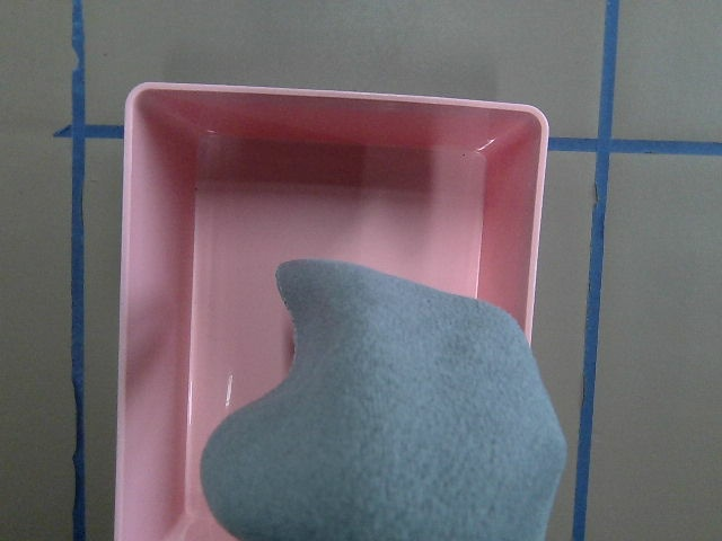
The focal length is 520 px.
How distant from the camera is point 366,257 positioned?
1.341 feet

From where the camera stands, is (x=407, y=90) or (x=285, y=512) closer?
(x=285, y=512)

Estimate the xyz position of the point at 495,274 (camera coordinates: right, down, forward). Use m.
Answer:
(0.095, 0.004, 0.371)

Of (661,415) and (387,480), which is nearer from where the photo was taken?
(387,480)

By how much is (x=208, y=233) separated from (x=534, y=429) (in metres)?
0.309

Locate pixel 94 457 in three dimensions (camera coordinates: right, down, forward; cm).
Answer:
(-21.6, 15.2, 41.9)

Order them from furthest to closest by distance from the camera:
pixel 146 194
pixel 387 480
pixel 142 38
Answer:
pixel 142 38 > pixel 146 194 > pixel 387 480

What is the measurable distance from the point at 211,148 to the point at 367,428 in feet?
1.026

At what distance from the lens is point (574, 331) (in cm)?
41.4

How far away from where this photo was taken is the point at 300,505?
0.455ft

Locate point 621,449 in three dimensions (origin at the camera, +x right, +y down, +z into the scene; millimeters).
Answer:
(209, 146, 421)

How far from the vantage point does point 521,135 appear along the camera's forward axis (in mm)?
328

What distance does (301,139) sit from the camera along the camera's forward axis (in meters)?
0.395

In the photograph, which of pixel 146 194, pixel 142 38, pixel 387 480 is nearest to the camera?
pixel 387 480

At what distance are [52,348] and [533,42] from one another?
0.445m

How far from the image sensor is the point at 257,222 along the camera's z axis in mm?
406

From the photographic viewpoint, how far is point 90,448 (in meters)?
0.419

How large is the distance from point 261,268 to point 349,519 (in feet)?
0.956

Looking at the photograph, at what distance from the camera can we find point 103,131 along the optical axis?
401 mm

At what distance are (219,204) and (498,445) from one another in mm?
310

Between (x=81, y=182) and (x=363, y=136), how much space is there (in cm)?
22.1

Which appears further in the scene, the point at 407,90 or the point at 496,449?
the point at 407,90

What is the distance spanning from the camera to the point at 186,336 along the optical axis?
0.403 metres
